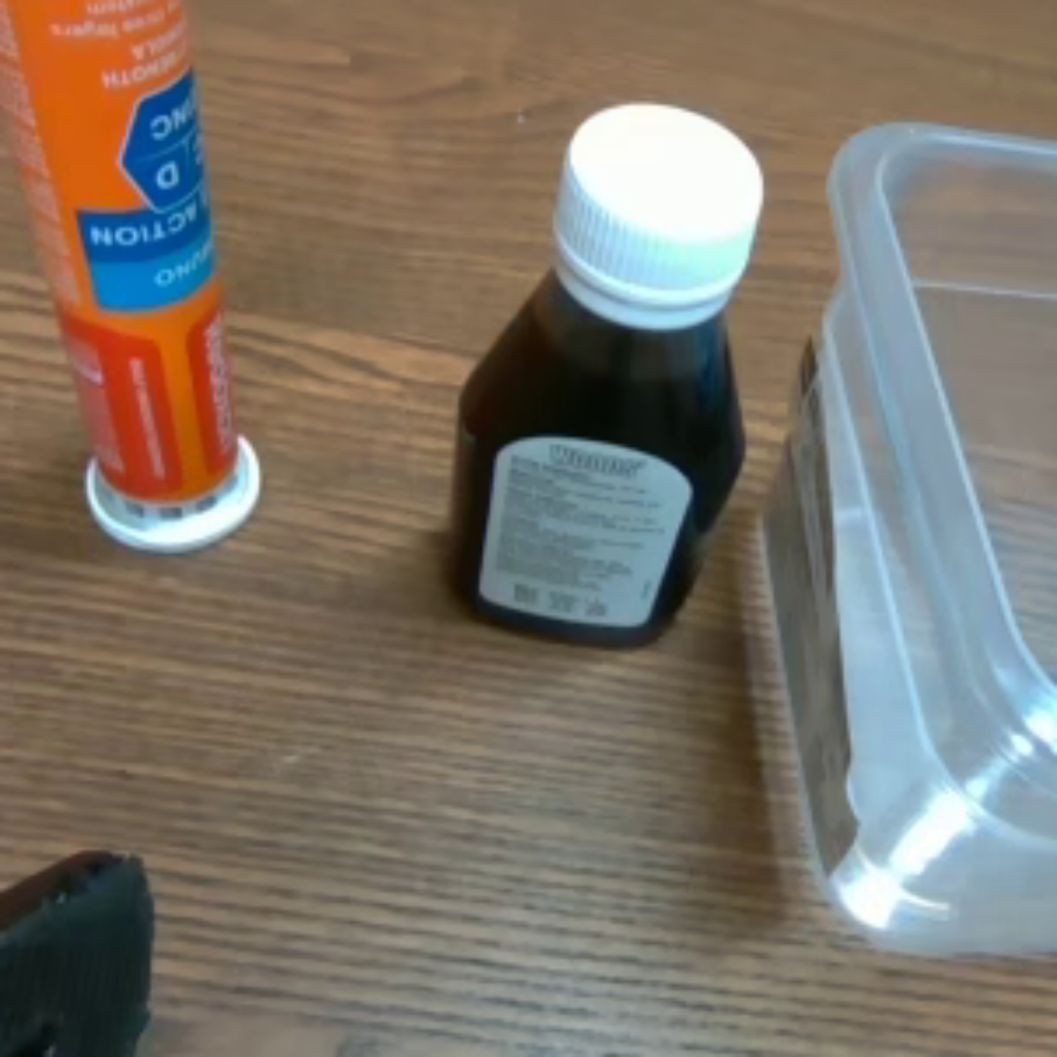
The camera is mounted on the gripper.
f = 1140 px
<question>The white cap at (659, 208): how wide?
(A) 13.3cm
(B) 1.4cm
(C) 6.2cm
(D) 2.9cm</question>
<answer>(D) 2.9cm</answer>
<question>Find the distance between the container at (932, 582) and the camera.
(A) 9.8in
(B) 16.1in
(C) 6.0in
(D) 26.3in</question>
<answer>(C) 6.0in</answer>
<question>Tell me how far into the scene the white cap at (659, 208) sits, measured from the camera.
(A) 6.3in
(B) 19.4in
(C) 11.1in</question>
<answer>(A) 6.3in</answer>
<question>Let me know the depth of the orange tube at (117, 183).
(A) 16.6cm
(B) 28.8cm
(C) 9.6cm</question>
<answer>(A) 16.6cm</answer>
